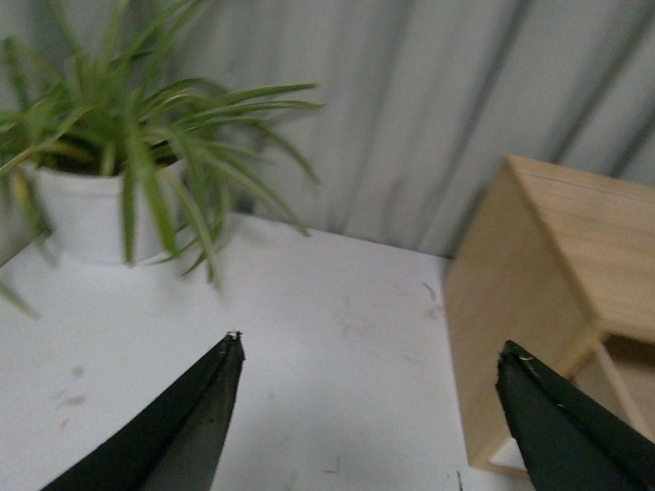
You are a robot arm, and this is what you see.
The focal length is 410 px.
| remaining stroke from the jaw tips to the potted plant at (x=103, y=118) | 35.8 centimetres |
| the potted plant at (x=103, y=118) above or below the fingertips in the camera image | Above |
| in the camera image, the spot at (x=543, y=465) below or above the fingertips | Below |
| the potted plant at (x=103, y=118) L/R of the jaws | Left |
